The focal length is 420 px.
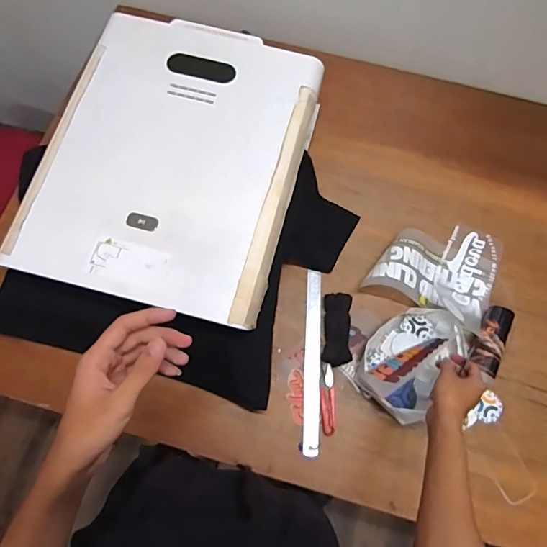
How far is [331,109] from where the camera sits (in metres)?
0.92

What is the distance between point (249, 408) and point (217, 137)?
45.1 cm

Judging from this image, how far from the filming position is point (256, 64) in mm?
740

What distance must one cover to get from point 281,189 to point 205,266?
0.574ft

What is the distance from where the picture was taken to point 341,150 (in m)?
0.90

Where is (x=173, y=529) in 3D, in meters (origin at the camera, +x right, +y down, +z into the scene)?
(-0.102, 0.261, 0.428)

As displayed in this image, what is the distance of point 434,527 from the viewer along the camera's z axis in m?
0.46

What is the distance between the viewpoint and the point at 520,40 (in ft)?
2.98

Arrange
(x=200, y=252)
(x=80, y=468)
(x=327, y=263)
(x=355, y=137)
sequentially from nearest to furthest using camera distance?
(x=80, y=468) < (x=200, y=252) < (x=327, y=263) < (x=355, y=137)

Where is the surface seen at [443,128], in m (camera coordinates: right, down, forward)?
(0.381, -0.324, 0.939)

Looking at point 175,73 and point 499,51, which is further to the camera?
point 499,51

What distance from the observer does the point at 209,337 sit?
0.65 meters

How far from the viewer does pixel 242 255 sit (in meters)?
0.64

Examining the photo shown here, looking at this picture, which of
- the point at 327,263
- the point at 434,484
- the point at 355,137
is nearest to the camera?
the point at 434,484

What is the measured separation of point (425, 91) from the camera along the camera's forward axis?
3.241 feet

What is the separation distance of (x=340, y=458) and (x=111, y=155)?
0.63 metres

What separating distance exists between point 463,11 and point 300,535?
106.3 cm

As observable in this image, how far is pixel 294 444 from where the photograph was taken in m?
0.72

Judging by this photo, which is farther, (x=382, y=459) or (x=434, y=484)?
(x=382, y=459)

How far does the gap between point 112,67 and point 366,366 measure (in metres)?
0.68

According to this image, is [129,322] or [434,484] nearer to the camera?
[129,322]

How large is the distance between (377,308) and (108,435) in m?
0.57

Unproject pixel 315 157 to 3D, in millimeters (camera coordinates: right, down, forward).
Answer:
(88, -243, 878)
